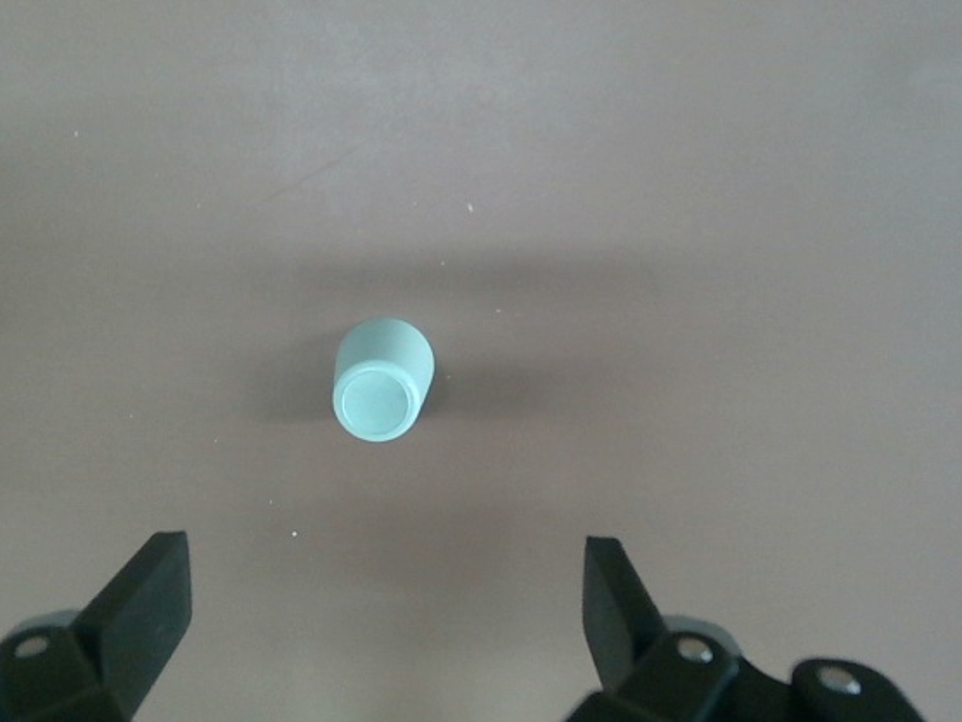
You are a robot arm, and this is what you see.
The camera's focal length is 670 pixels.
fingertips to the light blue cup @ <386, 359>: 276 mm
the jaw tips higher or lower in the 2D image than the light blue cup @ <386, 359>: lower
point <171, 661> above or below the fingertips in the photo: below
